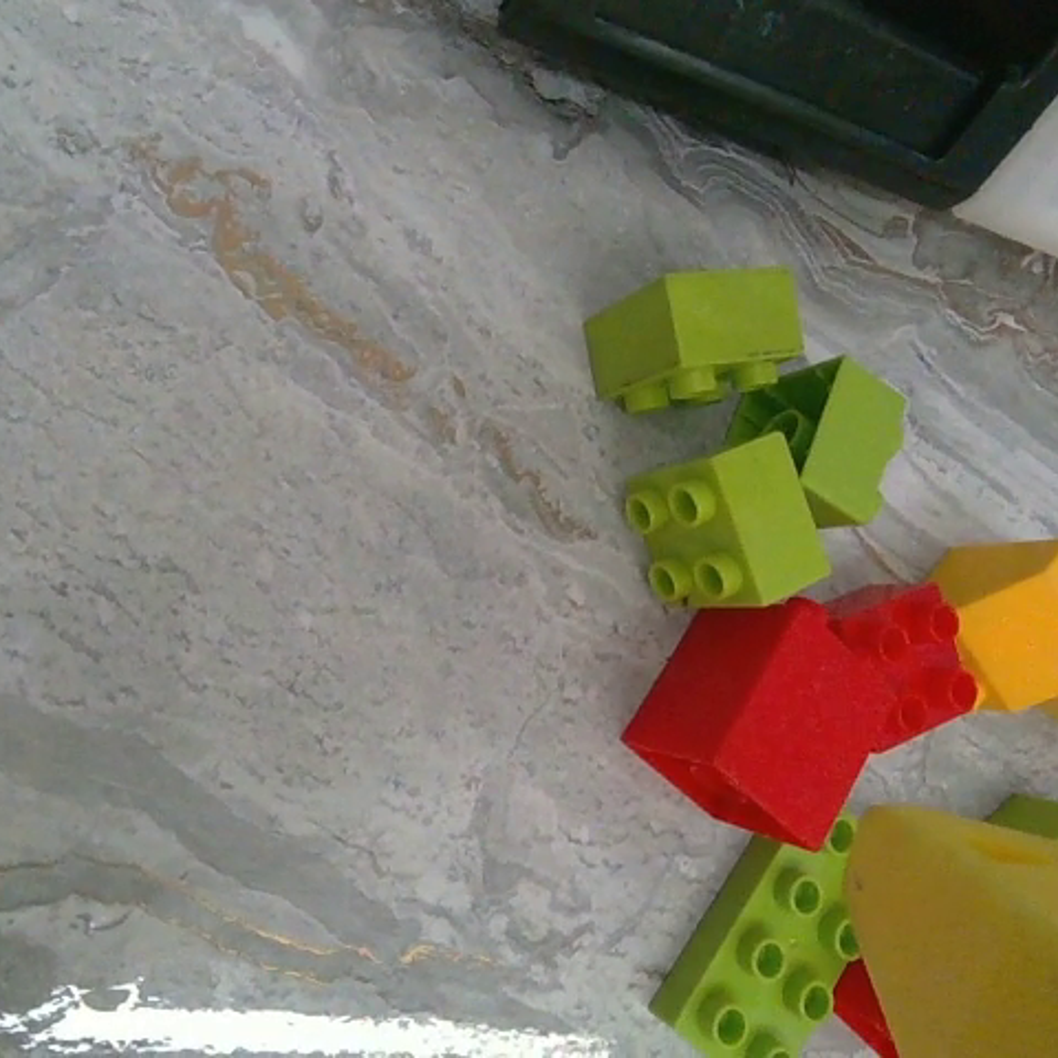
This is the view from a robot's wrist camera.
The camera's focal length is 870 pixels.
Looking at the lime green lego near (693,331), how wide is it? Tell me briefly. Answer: I'd estimate 1.0 in.
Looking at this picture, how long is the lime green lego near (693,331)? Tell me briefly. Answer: Somewhere around 1.7 in.
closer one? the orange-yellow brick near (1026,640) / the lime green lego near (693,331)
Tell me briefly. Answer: The lime green lego is in front.
